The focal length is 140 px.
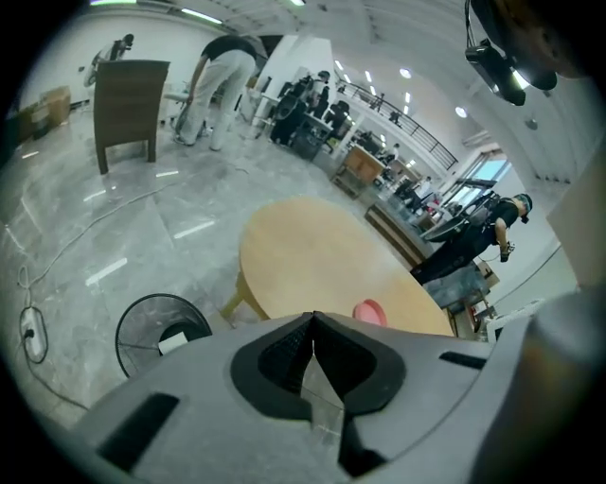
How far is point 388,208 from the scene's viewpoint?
98.08 inches

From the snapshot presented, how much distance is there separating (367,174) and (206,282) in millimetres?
2434

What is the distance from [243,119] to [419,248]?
183.34 inches

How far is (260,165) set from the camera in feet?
4.81

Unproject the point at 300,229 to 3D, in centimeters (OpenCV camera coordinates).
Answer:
(-1.9, -3.1, 34.4)

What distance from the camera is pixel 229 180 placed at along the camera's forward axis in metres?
1.04

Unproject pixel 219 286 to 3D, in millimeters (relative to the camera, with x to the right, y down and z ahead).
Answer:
(-388, 195, 550)

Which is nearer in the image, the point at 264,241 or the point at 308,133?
the point at 264,241

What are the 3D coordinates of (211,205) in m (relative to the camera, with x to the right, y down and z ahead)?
(-0.608, -0.231, 0.787)

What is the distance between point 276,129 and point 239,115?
1.40 meters

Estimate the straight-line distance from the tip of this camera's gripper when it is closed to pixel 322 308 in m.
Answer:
0.14

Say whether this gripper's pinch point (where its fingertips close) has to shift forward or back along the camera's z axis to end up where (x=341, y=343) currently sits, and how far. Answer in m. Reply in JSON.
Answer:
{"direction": "back", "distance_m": 0.036}

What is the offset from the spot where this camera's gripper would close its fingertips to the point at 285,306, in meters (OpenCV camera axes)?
(-0.043, 0.045, 0.096)

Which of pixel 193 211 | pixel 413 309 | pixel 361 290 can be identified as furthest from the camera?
pixel 193 211

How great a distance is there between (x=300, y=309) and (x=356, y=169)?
2.44 meters

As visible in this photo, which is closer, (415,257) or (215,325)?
(215,325)

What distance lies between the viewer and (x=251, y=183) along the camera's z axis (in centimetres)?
115.5

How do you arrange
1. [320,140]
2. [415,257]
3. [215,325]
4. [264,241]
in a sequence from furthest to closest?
1. [320,140]
2. [415,257]
3. [215,325]
4. [264,241]

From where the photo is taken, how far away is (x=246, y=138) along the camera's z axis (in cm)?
187.3

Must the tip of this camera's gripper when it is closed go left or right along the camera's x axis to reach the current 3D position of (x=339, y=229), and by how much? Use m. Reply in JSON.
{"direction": "right", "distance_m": 0.089}

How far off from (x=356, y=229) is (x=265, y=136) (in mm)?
3042

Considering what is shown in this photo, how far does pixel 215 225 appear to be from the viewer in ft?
2.37

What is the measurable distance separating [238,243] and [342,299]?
657 millimetres

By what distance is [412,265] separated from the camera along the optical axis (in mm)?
1971

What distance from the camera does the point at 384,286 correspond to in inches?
14.64

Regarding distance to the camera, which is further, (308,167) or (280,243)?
(308,167)

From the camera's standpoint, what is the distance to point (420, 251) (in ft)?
6.80
